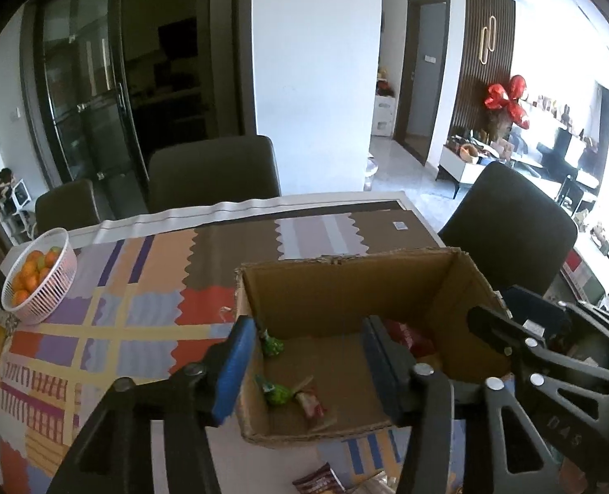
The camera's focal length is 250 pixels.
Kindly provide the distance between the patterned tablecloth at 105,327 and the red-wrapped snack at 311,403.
Close to 353 mm.
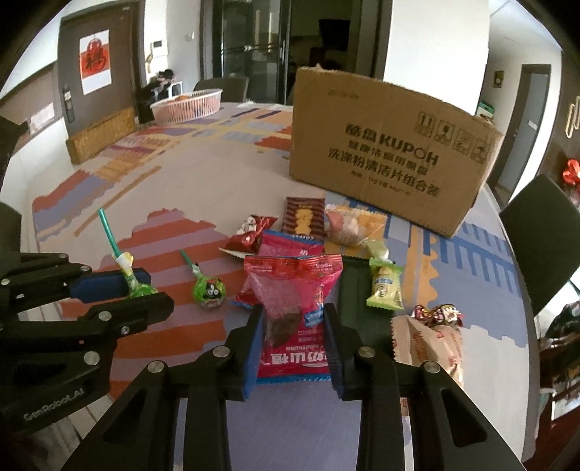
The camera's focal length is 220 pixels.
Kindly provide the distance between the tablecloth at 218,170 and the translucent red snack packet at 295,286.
Close to 269 mm.
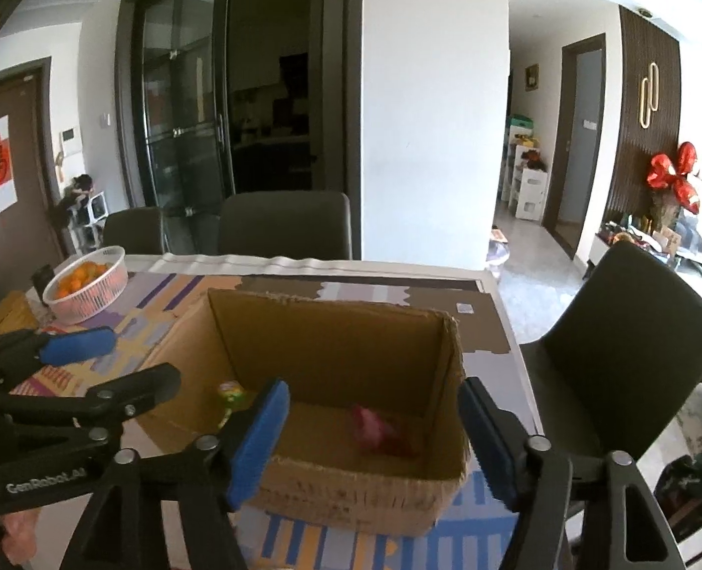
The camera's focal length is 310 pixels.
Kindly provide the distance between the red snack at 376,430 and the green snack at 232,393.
Close to 156 mm.
